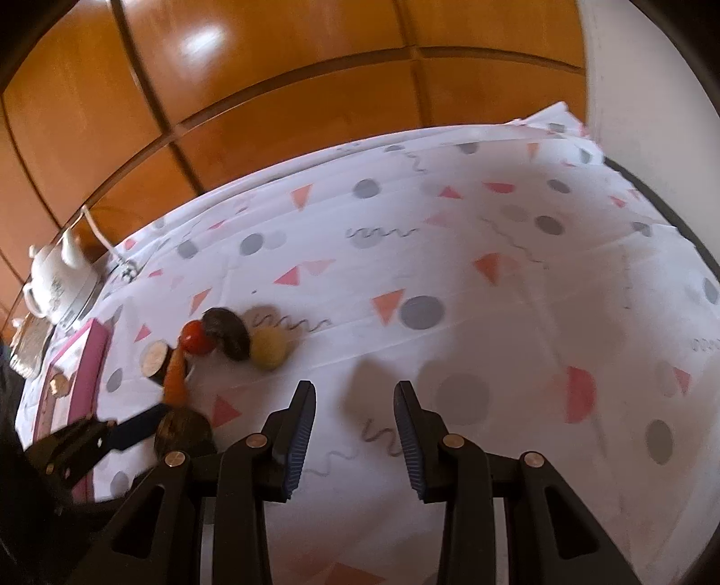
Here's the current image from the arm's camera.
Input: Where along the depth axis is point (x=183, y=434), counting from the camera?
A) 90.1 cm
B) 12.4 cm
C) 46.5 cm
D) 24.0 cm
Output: B) 12.4 cm
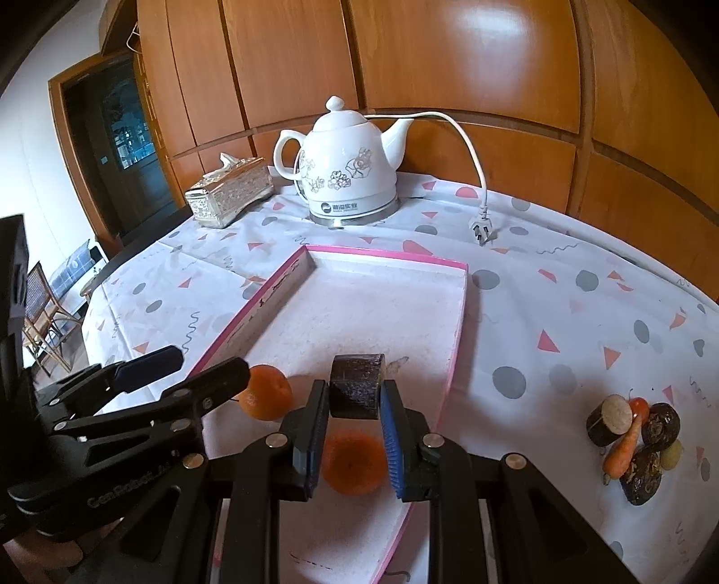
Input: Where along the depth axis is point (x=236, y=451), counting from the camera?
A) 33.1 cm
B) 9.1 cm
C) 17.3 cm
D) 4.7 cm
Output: C) 17.3 cm
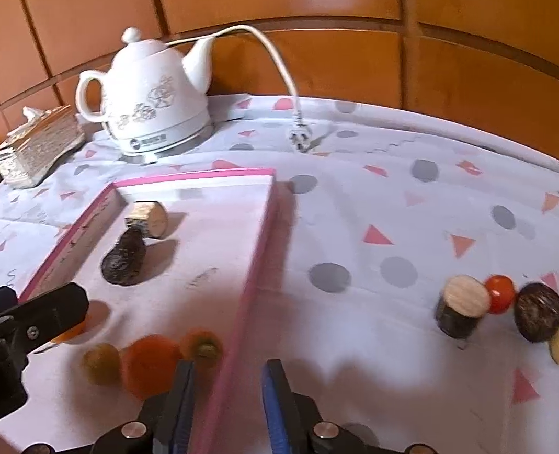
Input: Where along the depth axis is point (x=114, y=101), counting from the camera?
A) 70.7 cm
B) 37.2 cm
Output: B) 37.2 cm
